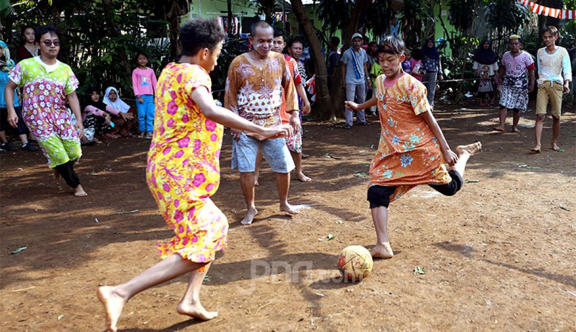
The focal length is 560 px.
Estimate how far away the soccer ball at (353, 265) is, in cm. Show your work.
Edges: (355, 245), (355, 282)
Actual size ≈ 26.3 cm
Apparent size = 282 - 245 = 37 px
Distance from the camera = focal length * actual size / apparent size = 560 * 26.3 / 37 = 398.1 cm
